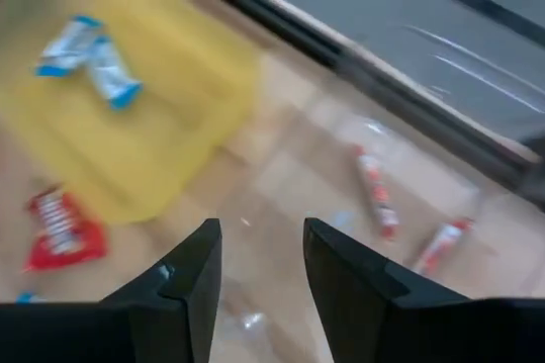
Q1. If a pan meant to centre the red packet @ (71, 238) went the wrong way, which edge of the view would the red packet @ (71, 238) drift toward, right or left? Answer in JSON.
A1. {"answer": "left"}

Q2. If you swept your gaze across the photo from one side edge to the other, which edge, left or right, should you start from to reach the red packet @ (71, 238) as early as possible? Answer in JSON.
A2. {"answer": "left"}

